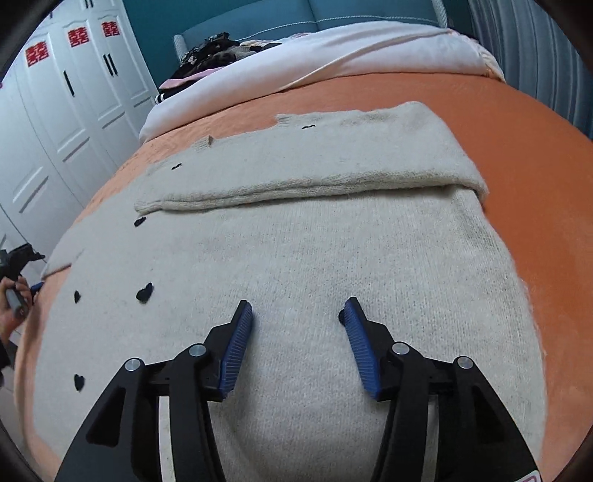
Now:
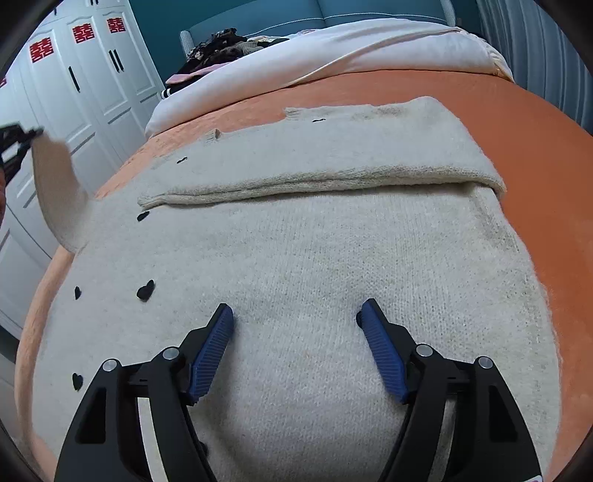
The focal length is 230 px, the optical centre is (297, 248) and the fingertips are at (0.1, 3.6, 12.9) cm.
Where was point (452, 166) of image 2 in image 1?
[433, 170]
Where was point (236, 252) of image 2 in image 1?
[229, 255]
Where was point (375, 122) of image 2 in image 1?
[362, 128]
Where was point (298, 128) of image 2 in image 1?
[288, 134]
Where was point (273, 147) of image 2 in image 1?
[264, 154]
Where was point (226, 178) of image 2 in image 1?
[219, 185]
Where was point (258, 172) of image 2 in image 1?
[249, 179]
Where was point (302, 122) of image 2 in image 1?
[292, 128]
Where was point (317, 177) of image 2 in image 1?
[304, 183]
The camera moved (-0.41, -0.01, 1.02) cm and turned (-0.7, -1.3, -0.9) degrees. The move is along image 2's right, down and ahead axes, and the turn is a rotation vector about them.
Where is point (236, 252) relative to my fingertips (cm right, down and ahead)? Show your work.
Same point in image 1: (229, 255)
Lens distortion: small
Without the rotation = (229, 255) rotated by (0.7, 1.3, 0.9) degrees = (235, 251)
Parallax in x = 235 - 236 = -1 px, too small to triangulate
Estimated depth ≈ 15.6 cm
Right of the camera ≈ -4.3 cm
Down from the camera ≈ 0.3 cm
Offset = (right, down, depth) - fingertips = (-4.3, 0.3, 15.6) - (0.1, 3.6, 12.9) = (-4.4, -3.3, 2.7) cm
Between the fingers? no
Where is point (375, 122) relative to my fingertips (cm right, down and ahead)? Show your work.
Same point in image 1: (362, 128)
Lens distortion: too large to triangulate
Estimated depth ≈ 22.3 cm
Right of the camera ≈ 8.8 cm
Down from the camera ≈ -14.2 cm
Offset = (right, down, depth) - fingertips = (8.8, -14.2, 22.3) - (0.1, 3.6, 12.9) = (8.7, -17.8, 9.4) cm
Between the fingers? no
